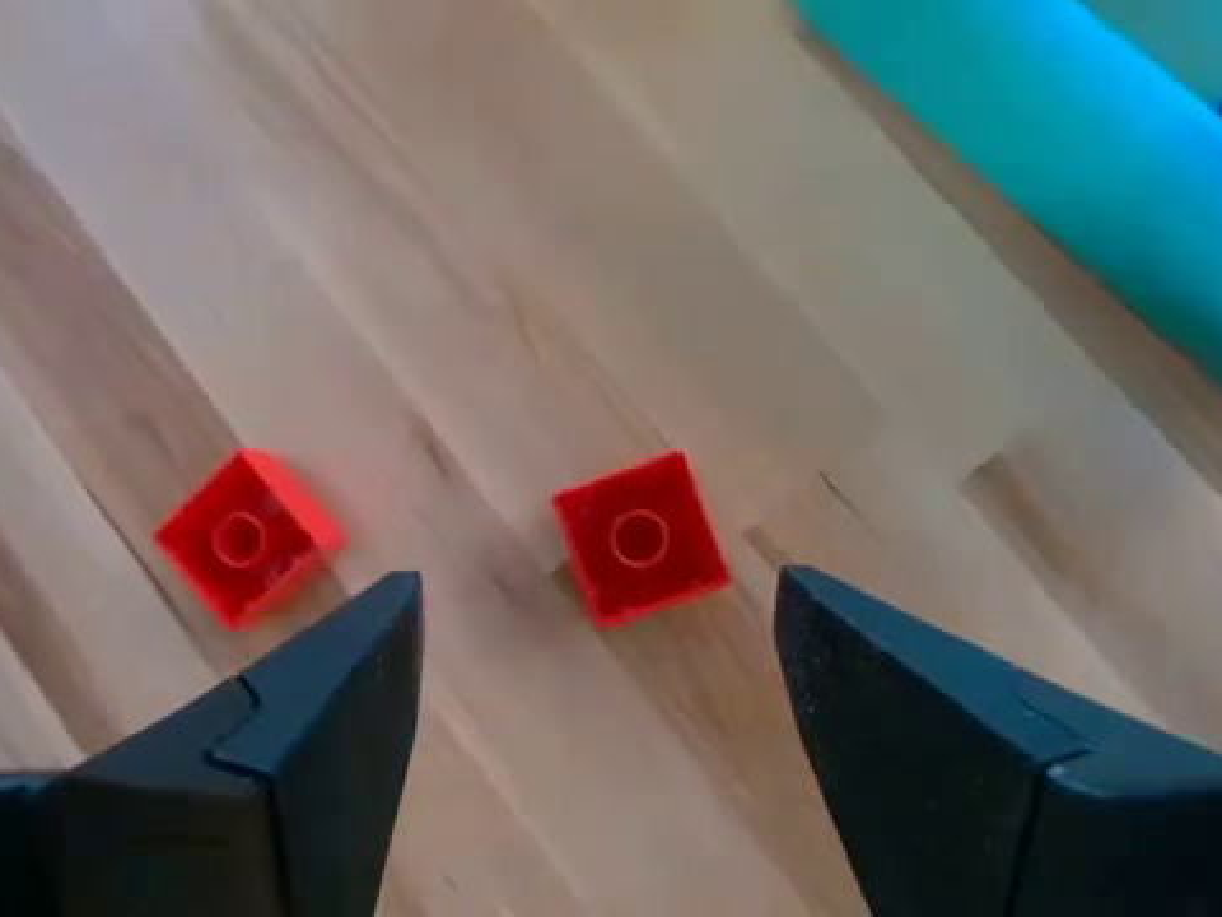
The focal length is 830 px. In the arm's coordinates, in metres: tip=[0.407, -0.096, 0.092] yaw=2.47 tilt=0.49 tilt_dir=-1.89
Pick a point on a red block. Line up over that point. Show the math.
Red block: at (647, 559)
Where the gripper would land: (642, 577)
Error right in the picture ≈ 0.001 m
Error up in the picture ≈ 0.005 m
Picture right, in the arm's axes = (cos(yaw), sin(yaw)) = (cos(2.47), sin(2.47)) = (-0.783, 0.622)
Picture up, in the arm's axes = (-sin(yaw), cos(yaw)) = (-0.622, -0.783)
Move = error right × picture right + error up × picture up = 0.001 × (-0.783, 0.622) + 0.005 × (-0.622, -0.783) = (-0.004, -0.003) m
Target = tip + move = (0.407, -0.096) + (-0.004, -0.003) = (0.403, -0.099) m
Length of the move = √((-0.004)² + (-0.003)²) = 0.005 m
Lined up already (within 0.02 m)? 0.005 < 0.02, so yes
